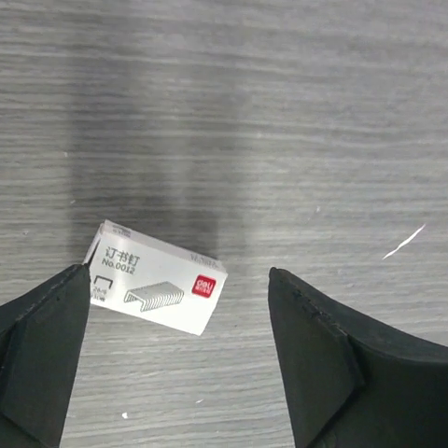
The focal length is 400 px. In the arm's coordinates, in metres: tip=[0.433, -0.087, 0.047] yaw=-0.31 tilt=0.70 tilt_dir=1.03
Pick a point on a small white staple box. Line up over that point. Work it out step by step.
Small white staple box: pixel (159, 282)
Where the gripper would land: (172, 265)
Gap right in the image ≈ -0.005 m
Gap up in the image ≈ -0.007 m
Image right, in the arm's axes = (cos(yaw), sin(yaw)) = (cos(-0.31), sin(-0.31)) = (0.952, -0.305)
Image up, in the arm's axes = (-sin(yaw), cos(yaw)) = (0.305, 0.952)
Move = gap right × image right + gap up × image up = -0.005 × (0.952, -0.305) + (-0.007) × (0.305, 0.952) = (-0.007, -0.005) m
Target = tip + move = (0.433, -0.087) + (-0.007, -0.005) = (0.426, -0.092) m
Distance to move = √((-0.007)² + (-0.005)²) = 0.009 m
Lined up to begin with (within 0.02 m)? 0.009 < 0.02, so yes
